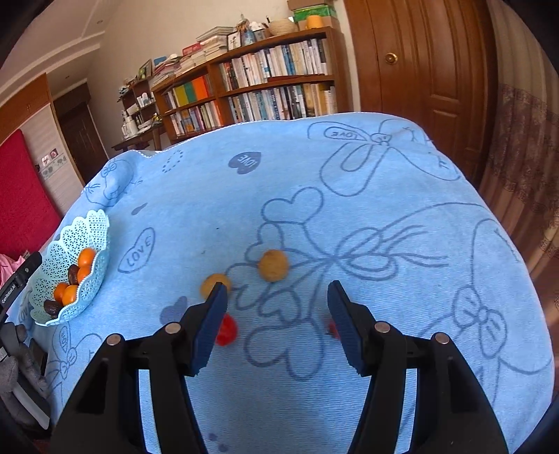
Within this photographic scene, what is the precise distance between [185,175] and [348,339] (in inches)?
15.82

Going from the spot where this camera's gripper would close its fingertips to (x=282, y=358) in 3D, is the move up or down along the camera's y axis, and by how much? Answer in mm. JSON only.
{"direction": "down", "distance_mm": 57}

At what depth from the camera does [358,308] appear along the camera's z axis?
0.09m

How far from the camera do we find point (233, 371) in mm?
135

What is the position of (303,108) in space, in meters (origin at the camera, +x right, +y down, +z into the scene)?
(0.147, -0.684, 1.072)

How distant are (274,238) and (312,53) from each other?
1095 millimetres

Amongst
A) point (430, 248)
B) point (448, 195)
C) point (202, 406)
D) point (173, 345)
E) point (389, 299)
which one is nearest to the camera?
point (173, 345)

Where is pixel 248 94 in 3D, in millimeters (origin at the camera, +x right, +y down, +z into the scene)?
(-181, -861, 1165)

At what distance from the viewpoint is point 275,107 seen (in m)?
1.15

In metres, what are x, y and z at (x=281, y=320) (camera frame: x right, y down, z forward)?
(0.003, 0.071, 0.160)

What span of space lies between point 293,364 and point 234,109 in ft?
4.97

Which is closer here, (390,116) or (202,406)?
(202,406)

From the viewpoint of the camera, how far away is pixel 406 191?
23.4 centimetres

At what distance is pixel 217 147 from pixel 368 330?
1.458 feet

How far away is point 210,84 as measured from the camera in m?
1.25

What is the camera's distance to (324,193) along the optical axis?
25.6 cm

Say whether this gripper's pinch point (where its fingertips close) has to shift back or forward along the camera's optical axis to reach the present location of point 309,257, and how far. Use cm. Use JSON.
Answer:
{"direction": "forward", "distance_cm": 6.8}

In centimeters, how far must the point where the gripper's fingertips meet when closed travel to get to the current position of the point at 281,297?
5.0

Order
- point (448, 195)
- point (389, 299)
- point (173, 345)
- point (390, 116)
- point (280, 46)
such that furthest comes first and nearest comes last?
point (280, 46), point (390, 116), point (448, 195), point (389, 299), point (173, 345)

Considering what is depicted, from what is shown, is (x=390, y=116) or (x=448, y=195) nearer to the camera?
(x=448, y=195)

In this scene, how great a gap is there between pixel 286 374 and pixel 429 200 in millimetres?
242

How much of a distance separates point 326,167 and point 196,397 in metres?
0.31

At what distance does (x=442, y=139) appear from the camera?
854 mm

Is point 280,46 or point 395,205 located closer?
point 395,205

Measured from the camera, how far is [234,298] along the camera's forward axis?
183 millimetres

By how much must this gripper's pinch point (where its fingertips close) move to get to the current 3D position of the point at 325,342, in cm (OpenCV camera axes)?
(3.4, 4.6, 1.0)

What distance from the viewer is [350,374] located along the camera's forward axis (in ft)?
0.39
